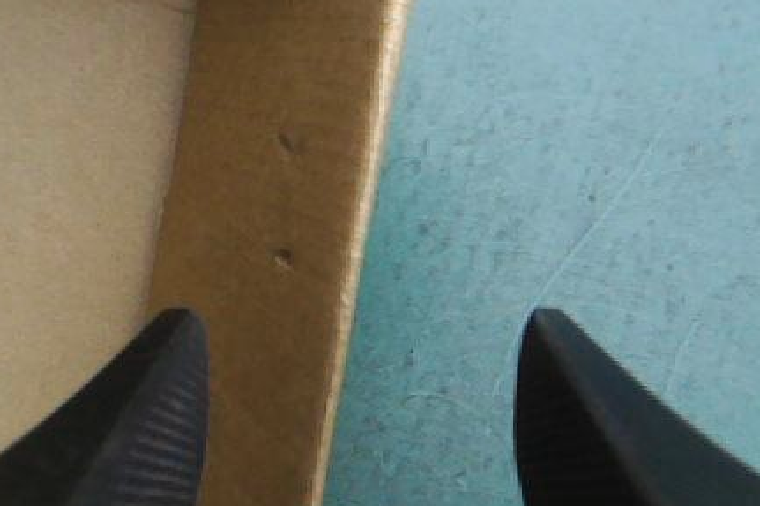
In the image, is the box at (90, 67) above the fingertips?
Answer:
yes
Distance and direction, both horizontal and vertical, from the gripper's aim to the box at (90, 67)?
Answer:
left 7.8 cm, up 0.3 cm
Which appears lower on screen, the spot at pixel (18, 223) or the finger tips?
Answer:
the finger tips
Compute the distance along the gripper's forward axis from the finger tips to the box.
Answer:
approximately 14.5 cm
